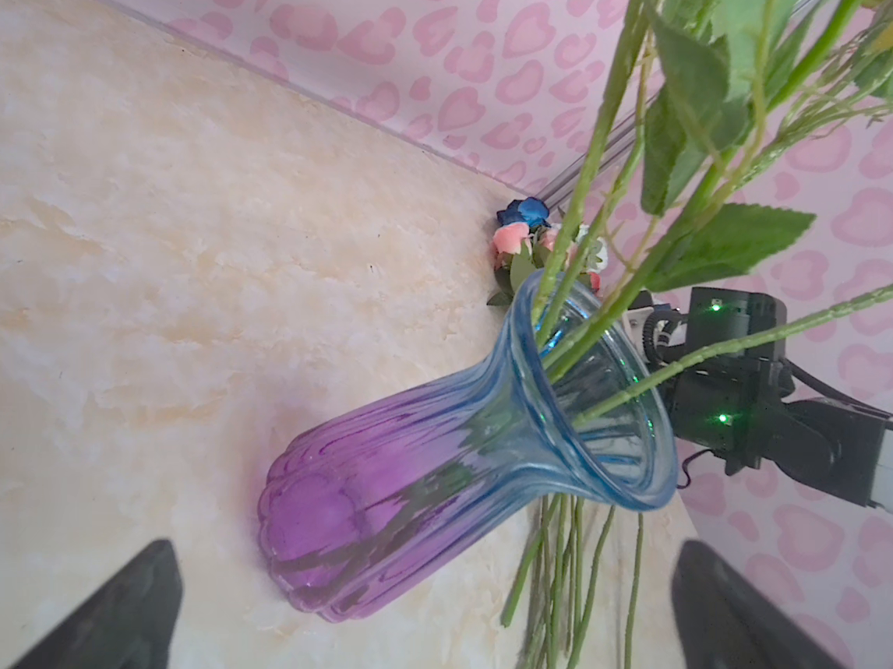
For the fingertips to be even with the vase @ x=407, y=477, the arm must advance 4.8 in.
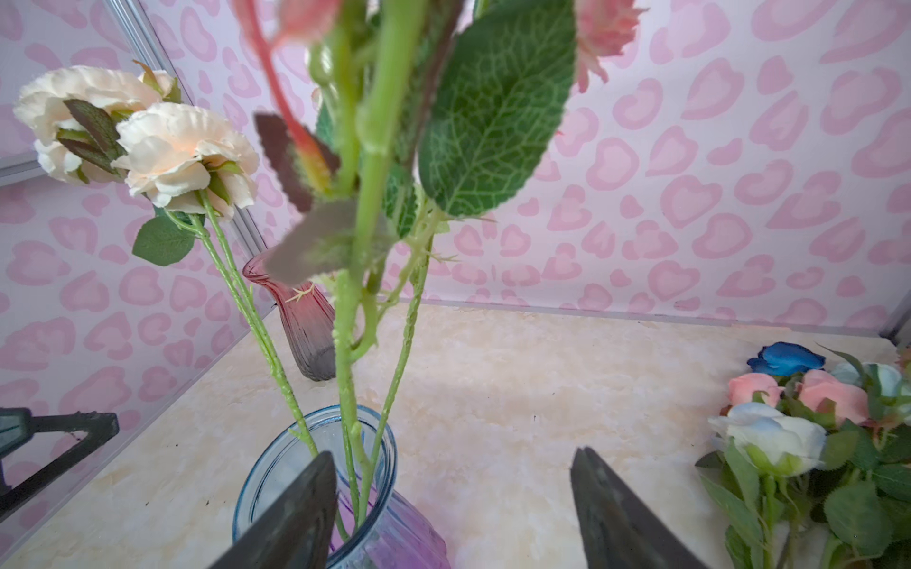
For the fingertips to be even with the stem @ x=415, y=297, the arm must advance 3.7 in.
